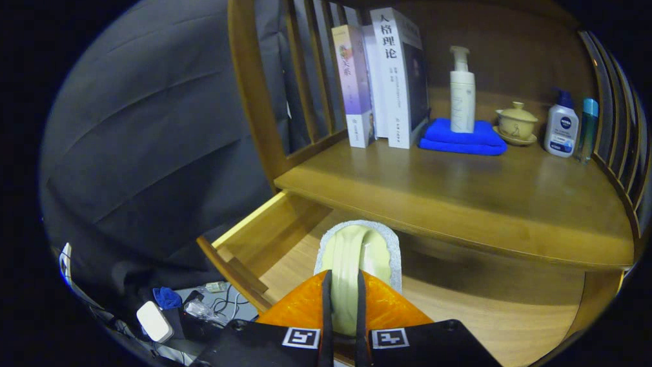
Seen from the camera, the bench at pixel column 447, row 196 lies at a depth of 0.188 meters.
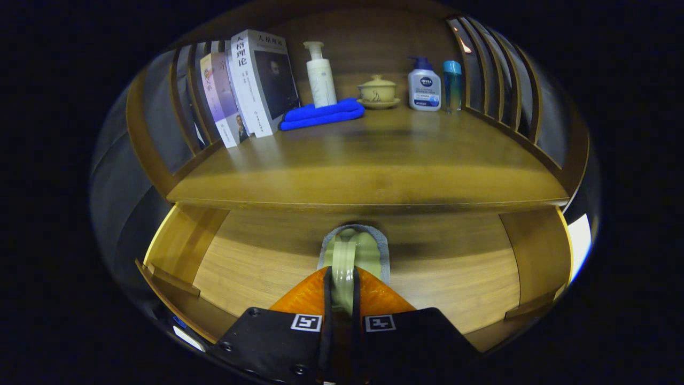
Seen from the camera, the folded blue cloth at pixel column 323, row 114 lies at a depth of 0.236 meters.
